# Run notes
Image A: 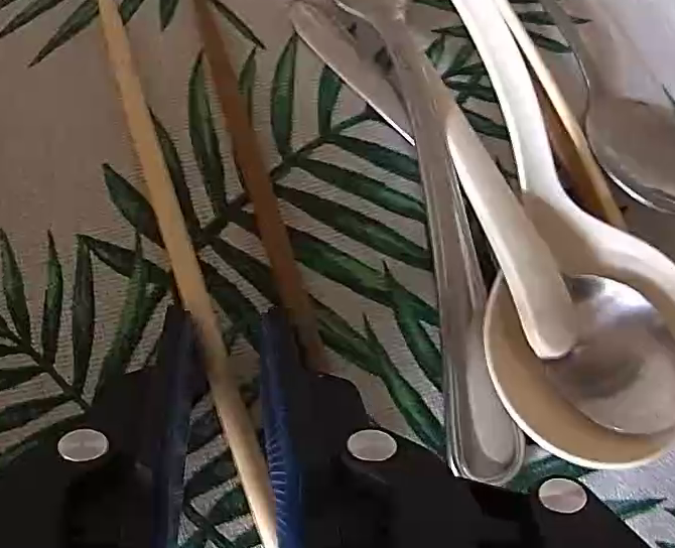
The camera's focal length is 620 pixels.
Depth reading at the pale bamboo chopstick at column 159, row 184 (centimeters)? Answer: 13.8
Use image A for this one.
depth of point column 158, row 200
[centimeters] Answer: 13.7
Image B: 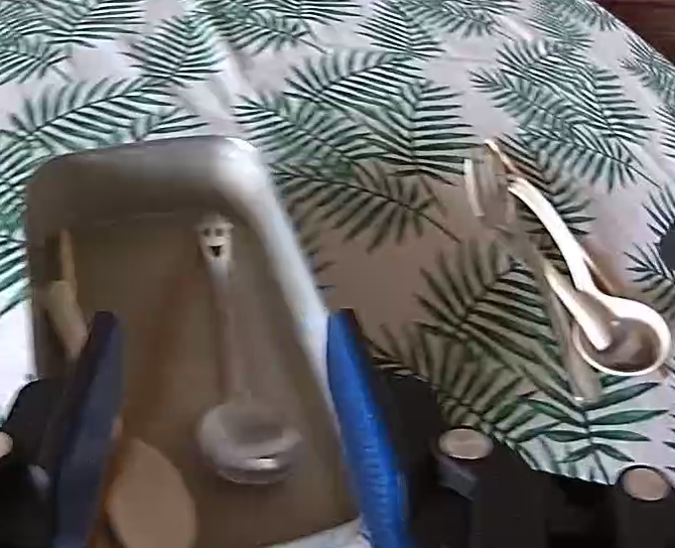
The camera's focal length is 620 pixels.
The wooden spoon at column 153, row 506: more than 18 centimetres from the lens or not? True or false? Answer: True
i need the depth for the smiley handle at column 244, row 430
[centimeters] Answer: 24.5
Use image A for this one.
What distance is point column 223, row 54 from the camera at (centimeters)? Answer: 15.2
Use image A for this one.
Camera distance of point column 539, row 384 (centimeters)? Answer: 13.2
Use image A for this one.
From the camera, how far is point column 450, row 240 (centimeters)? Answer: 14.5
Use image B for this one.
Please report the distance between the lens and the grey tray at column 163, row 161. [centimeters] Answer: 31.2
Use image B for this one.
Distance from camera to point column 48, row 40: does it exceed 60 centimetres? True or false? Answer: False
